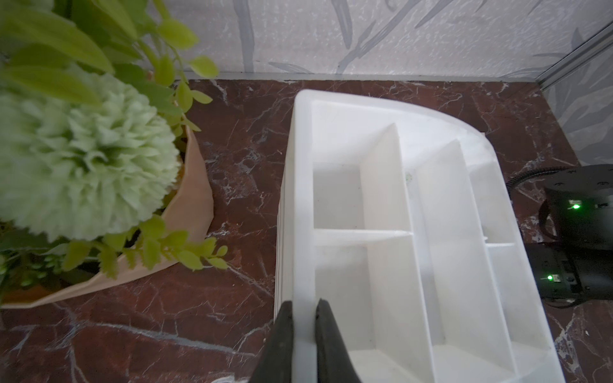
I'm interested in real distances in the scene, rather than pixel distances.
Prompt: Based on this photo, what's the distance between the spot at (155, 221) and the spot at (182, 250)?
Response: 2.4 centimeters

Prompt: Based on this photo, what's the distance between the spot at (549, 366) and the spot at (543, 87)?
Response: 81.0 centimeters

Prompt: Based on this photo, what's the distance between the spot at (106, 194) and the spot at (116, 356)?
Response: 32.1 centimeters

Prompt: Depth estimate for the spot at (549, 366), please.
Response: 12.9 centimeters

